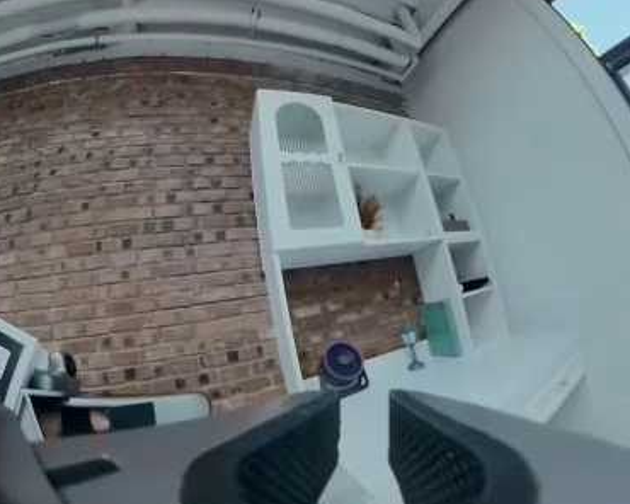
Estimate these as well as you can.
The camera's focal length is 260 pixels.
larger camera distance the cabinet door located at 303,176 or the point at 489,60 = point at 489,60
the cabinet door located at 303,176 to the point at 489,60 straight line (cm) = 126.3
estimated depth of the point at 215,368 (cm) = 87.8
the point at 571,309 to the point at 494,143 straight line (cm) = 90.2
